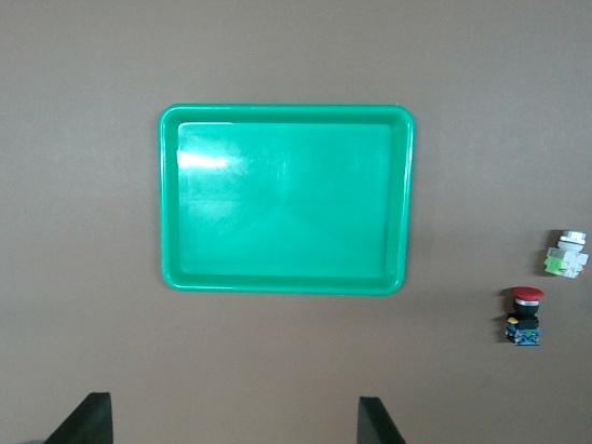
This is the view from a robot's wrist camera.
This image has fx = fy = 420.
180mm wide hole, the green tray @ (285, 198) pass or not

no

Please determine how far apart the pale-green button @ (568, 255) and the green tray @ (285, 198) are. I need it in mm. Just the number.

386

